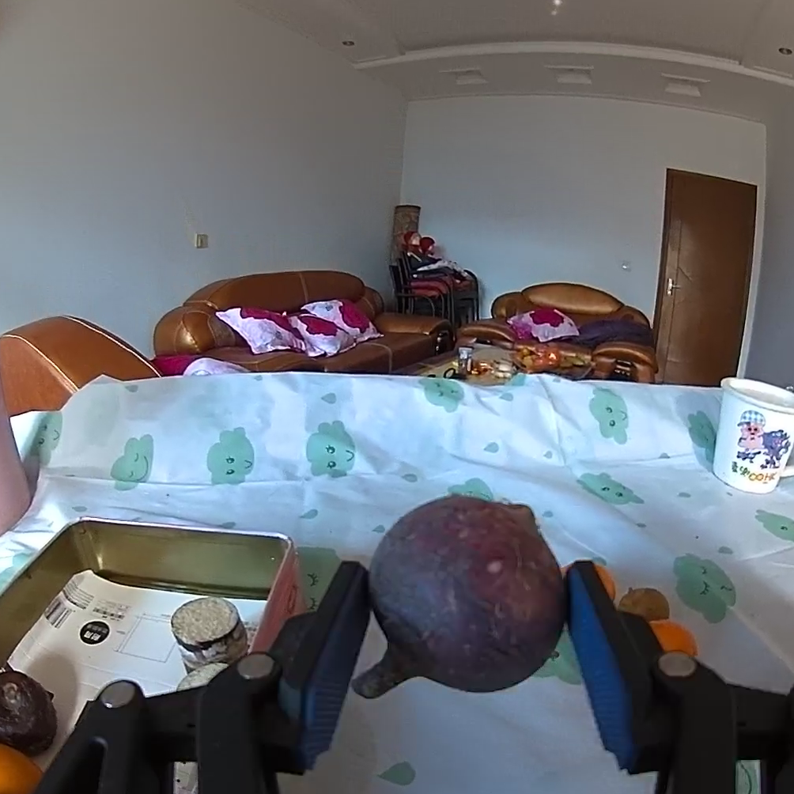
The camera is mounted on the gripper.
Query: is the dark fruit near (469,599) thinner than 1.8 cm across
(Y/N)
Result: N
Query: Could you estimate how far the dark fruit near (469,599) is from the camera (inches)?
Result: 3.8 in
